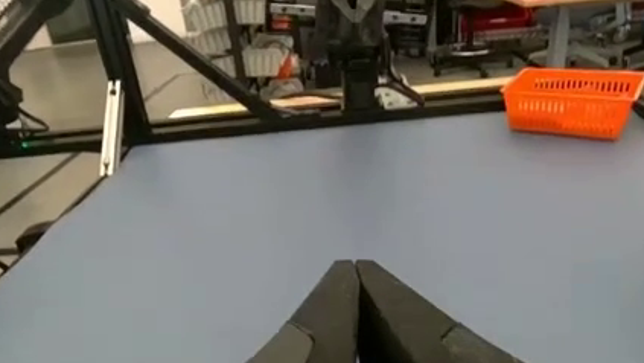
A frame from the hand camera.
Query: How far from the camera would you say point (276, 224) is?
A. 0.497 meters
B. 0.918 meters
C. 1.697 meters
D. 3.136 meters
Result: A
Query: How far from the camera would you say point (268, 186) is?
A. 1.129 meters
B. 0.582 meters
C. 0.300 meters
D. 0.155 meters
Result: B
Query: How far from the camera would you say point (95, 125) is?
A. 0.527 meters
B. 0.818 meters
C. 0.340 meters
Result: B
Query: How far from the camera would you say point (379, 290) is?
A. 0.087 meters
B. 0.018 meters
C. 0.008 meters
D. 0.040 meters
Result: A
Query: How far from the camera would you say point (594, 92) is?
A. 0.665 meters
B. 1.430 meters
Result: A
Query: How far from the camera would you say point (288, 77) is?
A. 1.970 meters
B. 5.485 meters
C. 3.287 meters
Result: C
